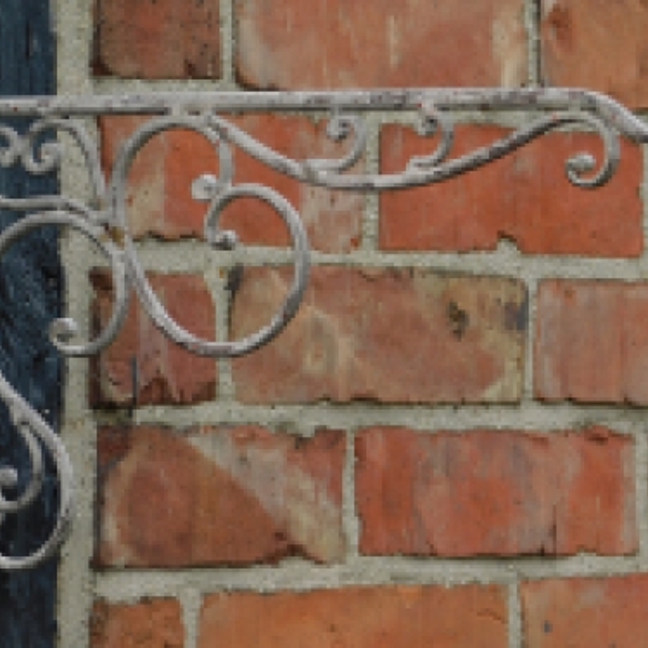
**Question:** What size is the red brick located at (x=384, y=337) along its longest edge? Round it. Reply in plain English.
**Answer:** I make the red brick located at (x=384, y=337) about 0.2 m.

